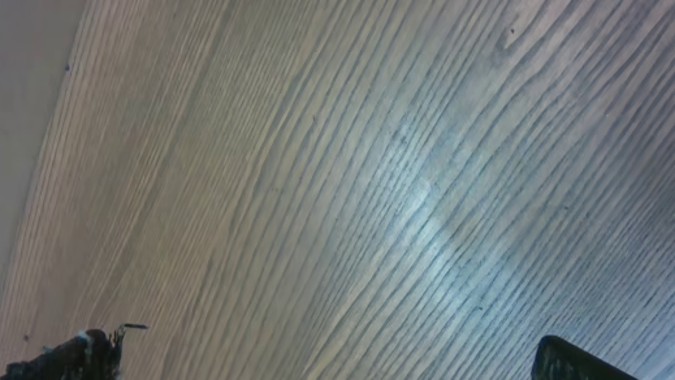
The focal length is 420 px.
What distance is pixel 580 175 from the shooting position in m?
0.243

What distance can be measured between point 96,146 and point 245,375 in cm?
26.6

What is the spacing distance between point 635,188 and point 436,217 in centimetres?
11.1

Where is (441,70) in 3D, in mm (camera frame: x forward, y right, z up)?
(274, 67, 76)

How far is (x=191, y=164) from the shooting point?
364 mm

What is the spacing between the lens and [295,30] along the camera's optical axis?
1.043 ft

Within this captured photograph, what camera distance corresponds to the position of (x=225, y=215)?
351 mm

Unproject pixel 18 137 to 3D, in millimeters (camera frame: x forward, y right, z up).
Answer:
(432, -332, 55)

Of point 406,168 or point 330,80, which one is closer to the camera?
point 406,168

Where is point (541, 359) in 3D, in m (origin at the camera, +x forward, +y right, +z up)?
(0.092, 0.045, -0.037)

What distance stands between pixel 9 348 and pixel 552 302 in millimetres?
594

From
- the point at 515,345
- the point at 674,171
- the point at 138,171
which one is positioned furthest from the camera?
the point at 138,171

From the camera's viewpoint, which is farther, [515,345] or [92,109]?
[92,109]

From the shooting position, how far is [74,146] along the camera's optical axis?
1.413 feet

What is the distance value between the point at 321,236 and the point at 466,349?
0.125 m

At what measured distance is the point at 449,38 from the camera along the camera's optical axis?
0.891 ft

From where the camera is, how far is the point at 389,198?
0.292 metres

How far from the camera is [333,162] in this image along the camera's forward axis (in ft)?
1.012

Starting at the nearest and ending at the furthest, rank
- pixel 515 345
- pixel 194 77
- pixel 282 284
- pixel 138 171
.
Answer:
pixel 515 345, pixel 282 284, pixel 194 77, pixel 138 171

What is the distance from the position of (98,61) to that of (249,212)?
0.753 feet

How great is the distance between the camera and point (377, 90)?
29.2 centimetres

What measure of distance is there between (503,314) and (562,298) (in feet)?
0.114

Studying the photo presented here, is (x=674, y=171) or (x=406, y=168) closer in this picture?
(x=674, y=171)
